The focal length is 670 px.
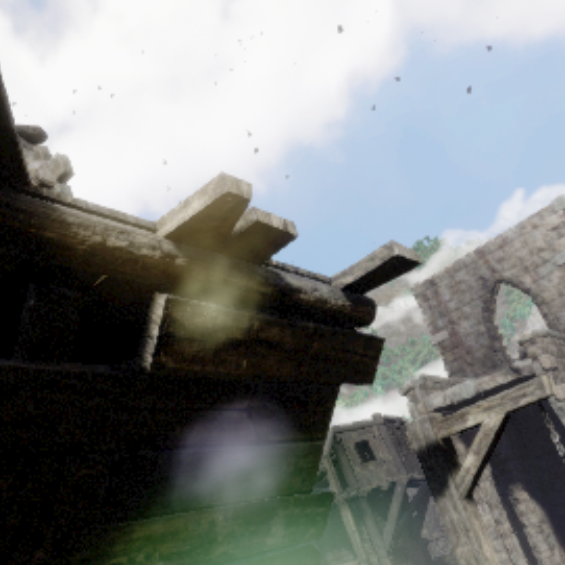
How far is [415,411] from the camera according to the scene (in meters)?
19.0

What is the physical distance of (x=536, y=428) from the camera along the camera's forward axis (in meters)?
22.7

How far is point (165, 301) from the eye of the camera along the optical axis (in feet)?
12.3

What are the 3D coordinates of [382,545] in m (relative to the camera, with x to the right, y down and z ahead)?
(4.21, 11.31, 27.76)

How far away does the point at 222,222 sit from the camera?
4001mm

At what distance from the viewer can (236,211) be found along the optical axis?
3.94 metres

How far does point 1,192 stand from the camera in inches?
120

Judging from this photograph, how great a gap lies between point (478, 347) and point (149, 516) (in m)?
21.6

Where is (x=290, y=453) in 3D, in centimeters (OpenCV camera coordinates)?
(5, 144, 542)

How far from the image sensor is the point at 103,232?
3493 millimetres

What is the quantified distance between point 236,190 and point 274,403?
1965mm

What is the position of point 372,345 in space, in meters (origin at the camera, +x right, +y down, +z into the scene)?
(0.79, 0.60, 6.11)

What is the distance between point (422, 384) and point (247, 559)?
15.1 metres

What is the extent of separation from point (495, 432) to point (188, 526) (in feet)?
11.1

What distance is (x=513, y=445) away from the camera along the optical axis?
22.2 metres

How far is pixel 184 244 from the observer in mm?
4070

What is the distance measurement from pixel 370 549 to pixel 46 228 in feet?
91.2
